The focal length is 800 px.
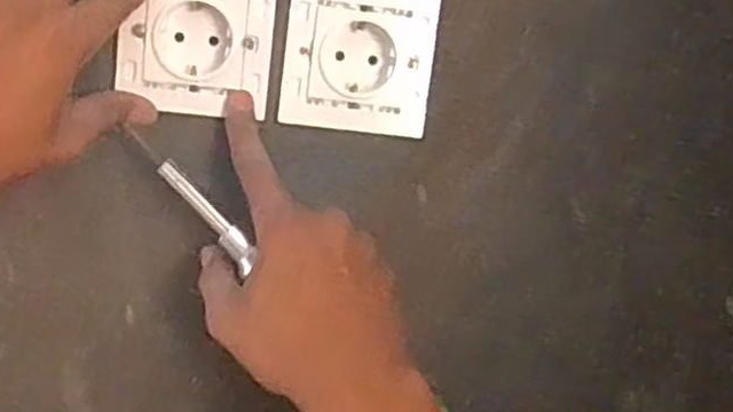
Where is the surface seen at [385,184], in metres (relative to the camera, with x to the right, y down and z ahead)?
(0.010, -0.012, 0.462)

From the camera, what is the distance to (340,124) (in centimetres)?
45.4

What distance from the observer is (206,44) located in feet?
1.455

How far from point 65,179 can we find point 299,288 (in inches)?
5.79

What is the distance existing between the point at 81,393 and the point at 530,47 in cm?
32.7

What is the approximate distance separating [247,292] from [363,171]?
11.0 centimetres

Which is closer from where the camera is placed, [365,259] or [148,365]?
[365,259]

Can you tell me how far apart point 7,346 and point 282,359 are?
0.190 meters

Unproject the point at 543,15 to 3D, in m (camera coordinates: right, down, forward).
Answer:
(0.100, -0.108, 0.463)

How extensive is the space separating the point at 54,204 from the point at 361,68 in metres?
0.187

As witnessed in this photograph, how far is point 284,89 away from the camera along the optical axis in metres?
0.442

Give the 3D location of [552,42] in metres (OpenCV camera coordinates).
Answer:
(0.105, -0.093, 0.466)

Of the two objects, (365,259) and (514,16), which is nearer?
(365,259)

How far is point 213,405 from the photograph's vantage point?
0.470 meters

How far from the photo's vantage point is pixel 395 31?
0.450 metres

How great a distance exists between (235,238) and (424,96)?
5.33 inches

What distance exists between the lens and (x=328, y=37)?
0.446 metres

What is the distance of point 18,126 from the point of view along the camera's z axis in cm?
34.8

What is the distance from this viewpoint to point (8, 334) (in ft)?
1.472

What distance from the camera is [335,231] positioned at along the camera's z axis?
1.294 feet
